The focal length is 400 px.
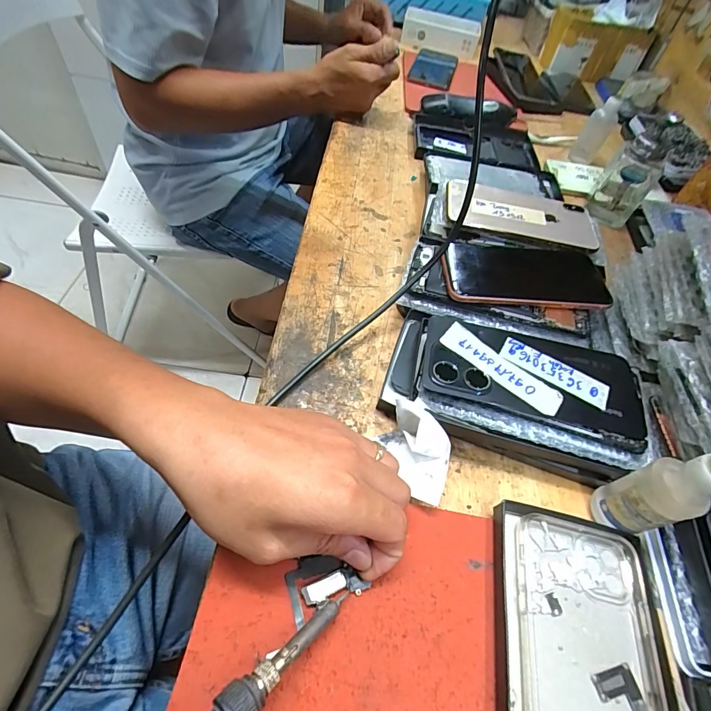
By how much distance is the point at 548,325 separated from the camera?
0.340 m

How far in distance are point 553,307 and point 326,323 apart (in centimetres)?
19.8

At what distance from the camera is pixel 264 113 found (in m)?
0.546

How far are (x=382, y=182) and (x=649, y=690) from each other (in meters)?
0.500

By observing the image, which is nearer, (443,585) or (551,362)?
(443,585)

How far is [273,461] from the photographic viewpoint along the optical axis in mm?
199

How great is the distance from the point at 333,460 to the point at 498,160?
492mm

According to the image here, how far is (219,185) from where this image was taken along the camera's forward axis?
0.700m

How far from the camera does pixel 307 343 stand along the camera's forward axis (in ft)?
1.116

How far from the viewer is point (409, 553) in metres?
0.251

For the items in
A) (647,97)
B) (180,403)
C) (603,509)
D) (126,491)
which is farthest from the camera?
(647,97)

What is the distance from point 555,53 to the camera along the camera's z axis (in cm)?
71.1

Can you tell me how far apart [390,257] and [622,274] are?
21.1cm

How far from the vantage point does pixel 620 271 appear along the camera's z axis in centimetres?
35.6

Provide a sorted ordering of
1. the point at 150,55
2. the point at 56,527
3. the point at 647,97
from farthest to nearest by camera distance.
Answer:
the point at 647,97 → the point at 150,55 → the point at 56,527

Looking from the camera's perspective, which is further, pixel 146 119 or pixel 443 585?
pixel 146 119

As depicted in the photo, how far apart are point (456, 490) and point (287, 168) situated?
0.861 meters

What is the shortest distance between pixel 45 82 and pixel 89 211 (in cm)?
85.1

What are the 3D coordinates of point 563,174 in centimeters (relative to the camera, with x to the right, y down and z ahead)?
(27.9, -24.3, 53.6)

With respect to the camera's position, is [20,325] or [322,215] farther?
[322,215]

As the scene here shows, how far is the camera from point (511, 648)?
22.6 centimetres

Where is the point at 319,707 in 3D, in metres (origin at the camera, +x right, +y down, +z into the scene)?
(-0.018, 0.179, 0.204)

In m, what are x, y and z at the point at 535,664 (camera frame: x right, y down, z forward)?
(0.101, 0.172, 0.223)
